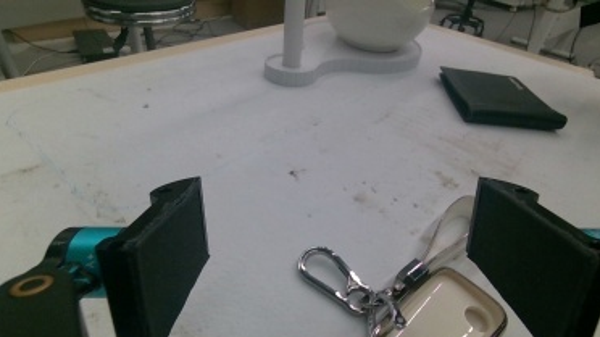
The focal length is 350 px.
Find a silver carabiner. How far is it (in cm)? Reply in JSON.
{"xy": [357, 287], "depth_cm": 18.3}
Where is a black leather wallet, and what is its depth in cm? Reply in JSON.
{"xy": [495, 100], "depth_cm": 35.6}
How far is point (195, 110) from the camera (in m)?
0.313
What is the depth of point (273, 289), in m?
0.181
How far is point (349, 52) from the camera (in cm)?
42.4
